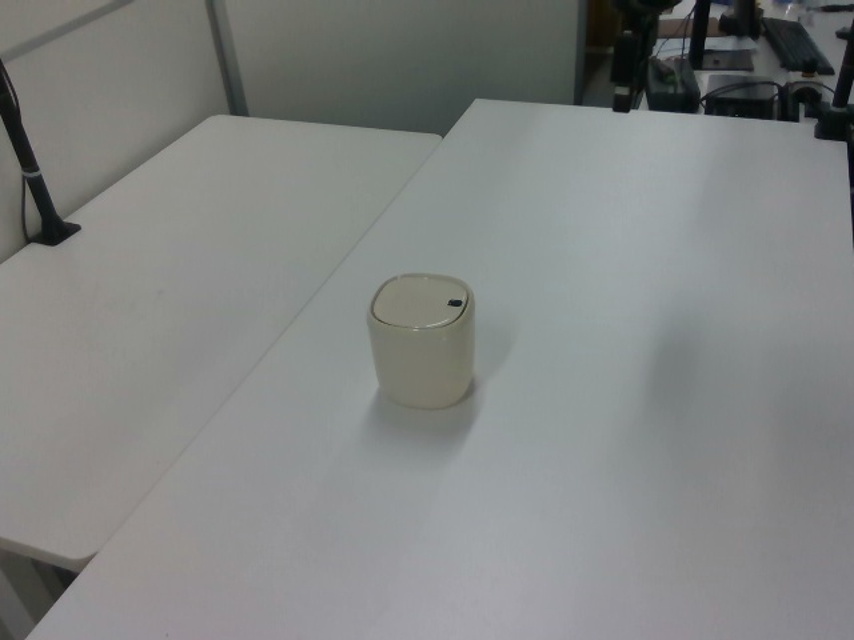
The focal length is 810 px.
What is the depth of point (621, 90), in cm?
98.8
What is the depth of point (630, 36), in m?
0.934
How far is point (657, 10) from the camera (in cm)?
94.2
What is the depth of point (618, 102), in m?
0.996
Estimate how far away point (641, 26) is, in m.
0.952
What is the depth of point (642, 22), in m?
0.952
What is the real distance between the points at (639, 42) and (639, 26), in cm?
2.1
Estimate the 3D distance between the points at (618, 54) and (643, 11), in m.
0.055
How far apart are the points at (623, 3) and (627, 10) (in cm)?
0.9
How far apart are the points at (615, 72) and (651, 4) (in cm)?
8.3
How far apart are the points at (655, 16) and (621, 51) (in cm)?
12.1
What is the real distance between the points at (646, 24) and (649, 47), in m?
0.061
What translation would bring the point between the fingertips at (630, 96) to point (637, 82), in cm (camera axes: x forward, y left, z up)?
2.9, -1.6, 2.7
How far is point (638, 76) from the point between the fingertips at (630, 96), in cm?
4.4
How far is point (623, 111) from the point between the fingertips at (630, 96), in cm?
4.9
